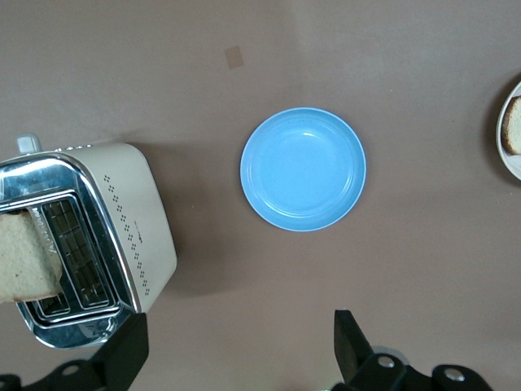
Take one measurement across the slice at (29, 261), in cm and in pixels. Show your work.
Physical size ≈ 10.1 cm
Edges: (28, 212), (31, 299)
Size in pixels = √((31 − 28)² + (299 − 212)²) = 87 px
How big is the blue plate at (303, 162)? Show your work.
Physical size ≈ 19.9 cm
Edges: (240, 169), (365, 169)
Size in pixels = 365 − 240 = 125 px
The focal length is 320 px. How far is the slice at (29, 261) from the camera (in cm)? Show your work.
Distance = focal length × physical size / size in pixels = 320 × 10.1 / 87 = 37.1 cm
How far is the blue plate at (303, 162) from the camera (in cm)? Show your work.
Distance = focal length × physical size / size in pixels = 320 × 19.9 / 125 = 50.9 cm
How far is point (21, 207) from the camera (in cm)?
35.6
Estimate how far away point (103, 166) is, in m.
0.389
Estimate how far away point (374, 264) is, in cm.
56.0
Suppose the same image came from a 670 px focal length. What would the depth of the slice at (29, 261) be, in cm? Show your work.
Distance = focal length × physical size / size in pixels = 670 × 10.1 / 87 = 77.8 cm
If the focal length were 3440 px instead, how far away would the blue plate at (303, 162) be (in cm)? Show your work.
Distance = focal length × physical size / size in pixels = 3440 × 19.9 / 125 = 547.6 cm
